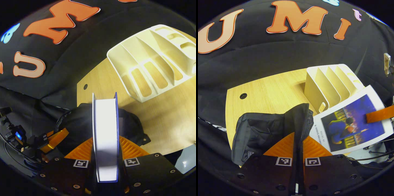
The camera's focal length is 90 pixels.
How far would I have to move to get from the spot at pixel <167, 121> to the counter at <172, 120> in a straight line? About 2.3 cm, straight-line.
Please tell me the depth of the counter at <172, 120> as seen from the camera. Its depth is about 22.7 cm.
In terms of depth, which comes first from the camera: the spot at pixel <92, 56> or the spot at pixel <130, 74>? Looks like the spot at pixel <130, 74>.
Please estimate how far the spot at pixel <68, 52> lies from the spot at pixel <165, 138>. Around 73.3 cm, point to point.
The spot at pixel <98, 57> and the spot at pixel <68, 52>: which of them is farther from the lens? Probably the spot at pixel <98, 57>.
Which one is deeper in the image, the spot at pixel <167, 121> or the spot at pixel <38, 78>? The spot at pixel <38, 78> is the farther one.
